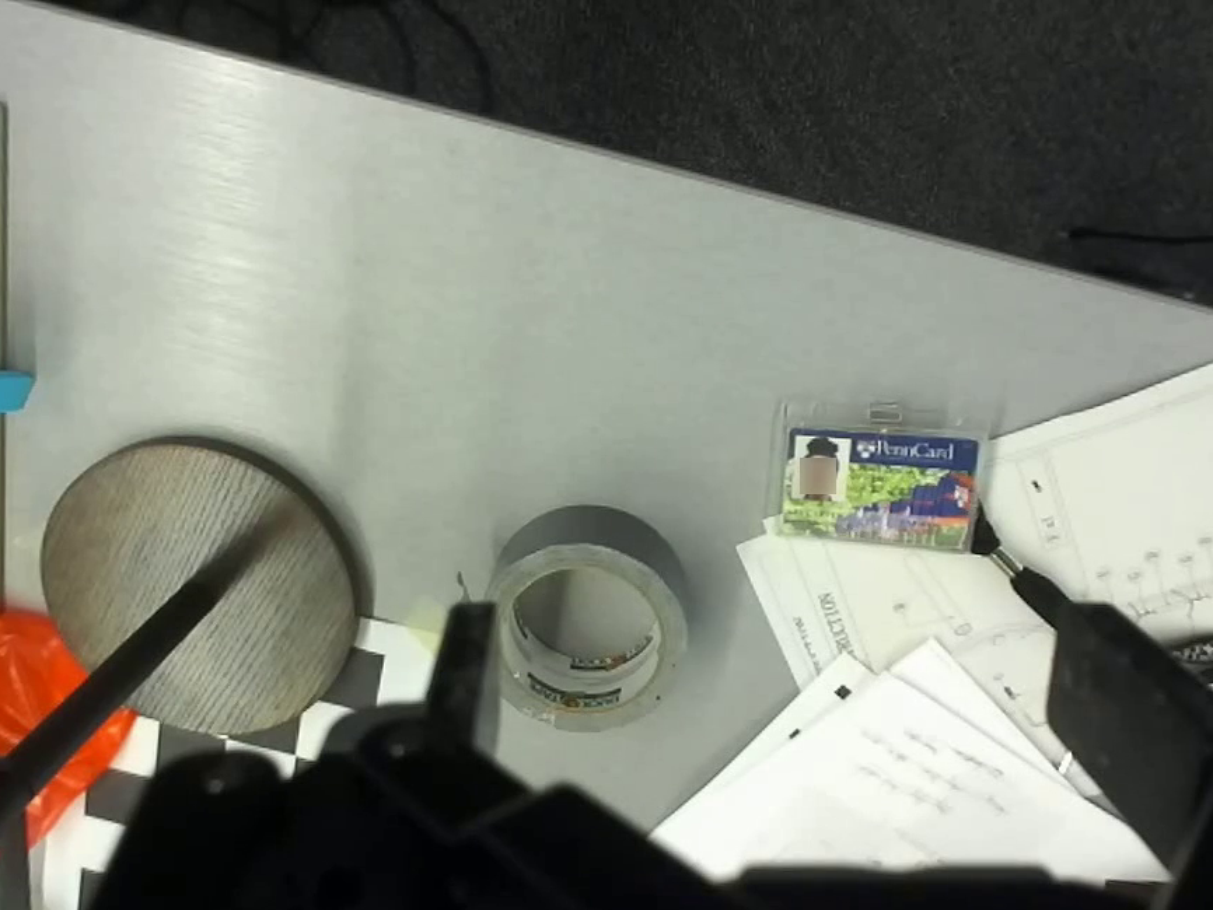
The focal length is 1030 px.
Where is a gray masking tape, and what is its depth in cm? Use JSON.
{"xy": [576, 690], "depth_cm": 53.1}
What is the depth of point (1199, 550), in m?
0.506
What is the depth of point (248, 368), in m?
0.514
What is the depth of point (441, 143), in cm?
46.6
